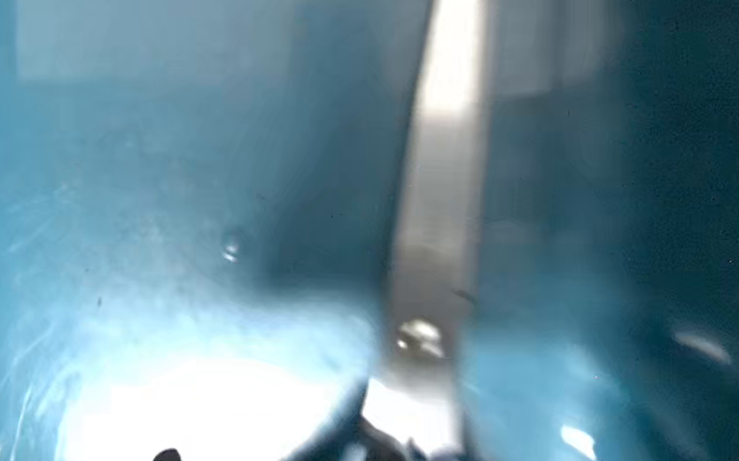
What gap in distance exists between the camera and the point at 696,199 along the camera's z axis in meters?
0.100

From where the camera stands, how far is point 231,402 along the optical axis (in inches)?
4.84

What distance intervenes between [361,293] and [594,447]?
5.2 cm

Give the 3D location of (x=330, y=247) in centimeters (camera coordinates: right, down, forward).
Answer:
(-0.8, 0.2, 11.5)

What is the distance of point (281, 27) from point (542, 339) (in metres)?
0.074

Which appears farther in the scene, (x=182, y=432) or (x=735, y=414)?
(x=182, y=432)

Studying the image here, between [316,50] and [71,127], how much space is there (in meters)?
0.049

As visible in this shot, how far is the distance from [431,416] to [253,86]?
69 mm

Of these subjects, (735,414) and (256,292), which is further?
(256,292)

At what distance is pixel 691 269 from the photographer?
0.102 m

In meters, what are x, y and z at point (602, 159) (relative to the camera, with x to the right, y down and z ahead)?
(0.040, -0.012, 0.112)

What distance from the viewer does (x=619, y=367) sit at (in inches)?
4.69

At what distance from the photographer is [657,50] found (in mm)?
103

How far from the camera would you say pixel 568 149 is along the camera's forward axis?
0.113 metres

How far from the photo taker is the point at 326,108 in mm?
108

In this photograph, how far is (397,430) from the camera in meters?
0.125

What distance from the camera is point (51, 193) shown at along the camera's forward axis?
0.110 metres

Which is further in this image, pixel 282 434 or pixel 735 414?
pixel 282 434

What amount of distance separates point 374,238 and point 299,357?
1.06 inches

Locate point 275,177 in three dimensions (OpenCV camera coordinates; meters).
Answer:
(-0.018, -0.010, 0.111)

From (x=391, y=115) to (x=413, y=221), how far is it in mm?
19
